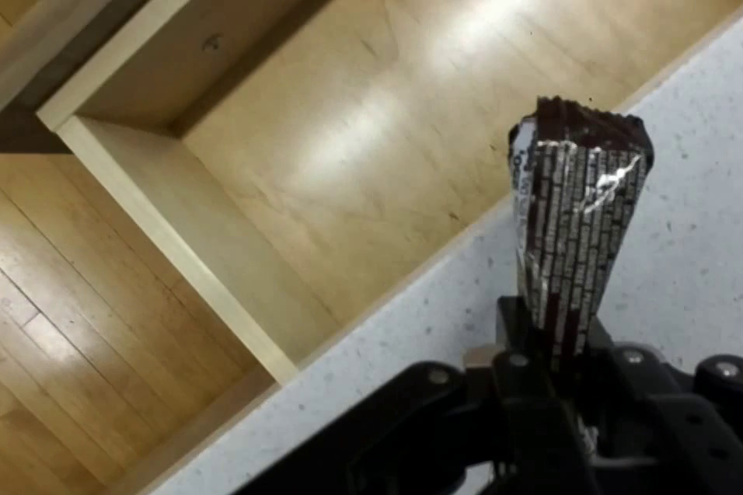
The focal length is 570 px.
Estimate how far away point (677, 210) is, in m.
0.205
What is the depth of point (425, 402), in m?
0.112
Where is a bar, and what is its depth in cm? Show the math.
Location: (583, 210)
Edges: (534, 326), (591, 109)
Apparent span = √((591 − 534)² + (326 − 109)²) = 224 px
Physical span ≈ 5.3 cm
Depth = focal length × physical span ÷ apparent span = 570 × 5.3 ÷ 224 = 13.5 cm
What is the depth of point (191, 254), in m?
0.287
